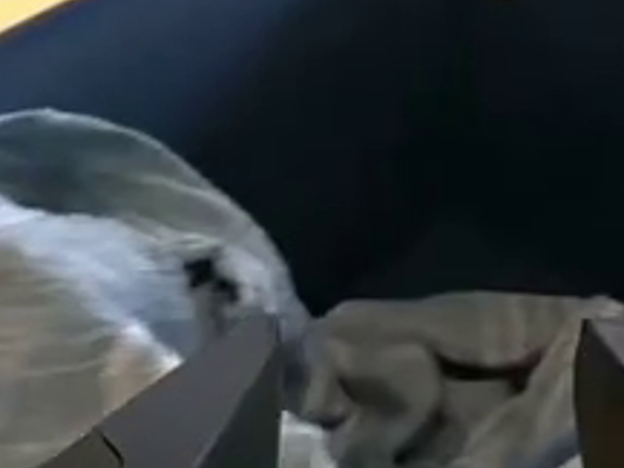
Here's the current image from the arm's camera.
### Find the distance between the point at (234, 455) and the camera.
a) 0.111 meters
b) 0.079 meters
b)

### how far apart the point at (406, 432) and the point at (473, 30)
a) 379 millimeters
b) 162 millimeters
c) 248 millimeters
c)

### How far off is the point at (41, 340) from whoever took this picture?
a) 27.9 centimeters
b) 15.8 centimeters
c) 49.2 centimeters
a)

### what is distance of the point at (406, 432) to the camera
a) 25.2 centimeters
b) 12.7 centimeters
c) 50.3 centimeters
c)

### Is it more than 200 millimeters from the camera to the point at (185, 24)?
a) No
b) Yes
b)

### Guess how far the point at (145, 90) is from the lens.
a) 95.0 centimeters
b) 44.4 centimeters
b)

